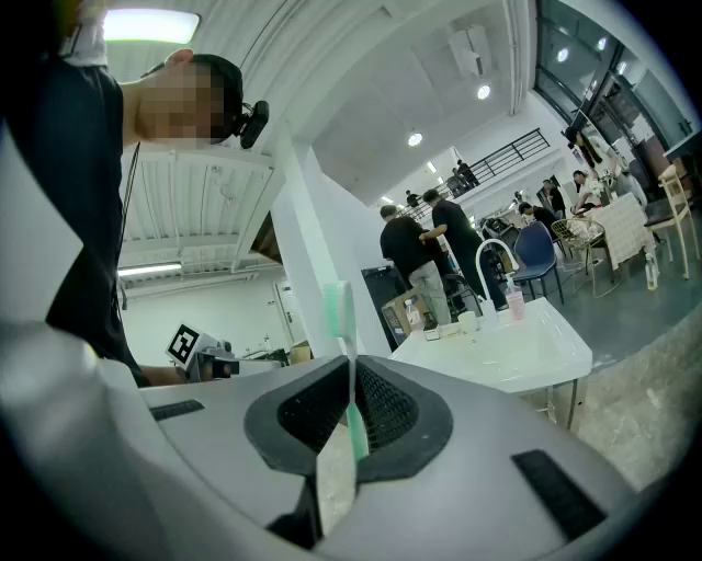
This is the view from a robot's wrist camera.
The surface at column 271, row 249 and the surface at column 454, row 149: which of them is farther from the lens? The surface at column 454, row 149.
So how far is the surface at column 410, row 351 from the surface at column 439, row 172? Around 7.86 metres.
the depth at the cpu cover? Not in frame.
